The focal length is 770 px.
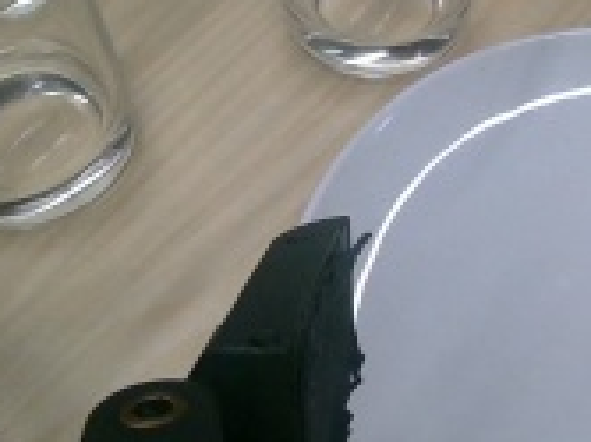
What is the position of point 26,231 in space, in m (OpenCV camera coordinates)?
(-0.079, 0.003, 0.250)

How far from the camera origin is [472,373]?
204mm

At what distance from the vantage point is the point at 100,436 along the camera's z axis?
71mm

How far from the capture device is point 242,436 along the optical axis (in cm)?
7.8

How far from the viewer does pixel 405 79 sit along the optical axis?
0.26 meters

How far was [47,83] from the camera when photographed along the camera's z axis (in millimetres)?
206

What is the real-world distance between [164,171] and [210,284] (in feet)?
0.14

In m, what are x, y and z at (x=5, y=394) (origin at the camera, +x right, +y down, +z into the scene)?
(-0.077, 0.047, 0.225)

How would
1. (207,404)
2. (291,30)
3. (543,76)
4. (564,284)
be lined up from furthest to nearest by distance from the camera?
(291,30) > (543,76) > (564,284) > (207,404)

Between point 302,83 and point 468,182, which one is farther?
point 302,83

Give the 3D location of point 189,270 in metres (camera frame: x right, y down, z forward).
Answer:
(-0.030, 0.015, 0.237)

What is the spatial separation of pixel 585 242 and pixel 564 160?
0.03 meters

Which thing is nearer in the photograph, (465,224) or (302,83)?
(465,224)

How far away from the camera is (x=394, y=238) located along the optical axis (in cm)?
22.0

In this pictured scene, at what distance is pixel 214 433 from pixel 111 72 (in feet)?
0.59

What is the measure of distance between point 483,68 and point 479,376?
0.312 ft

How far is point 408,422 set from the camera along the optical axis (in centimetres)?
19.6

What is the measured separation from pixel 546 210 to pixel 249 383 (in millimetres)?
169

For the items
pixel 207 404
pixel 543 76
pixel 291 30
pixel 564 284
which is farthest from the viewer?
pixel 291 30

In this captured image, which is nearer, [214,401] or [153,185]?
[214,401]

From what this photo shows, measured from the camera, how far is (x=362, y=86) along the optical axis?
0.863 feet

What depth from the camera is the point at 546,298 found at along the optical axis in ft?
0.70
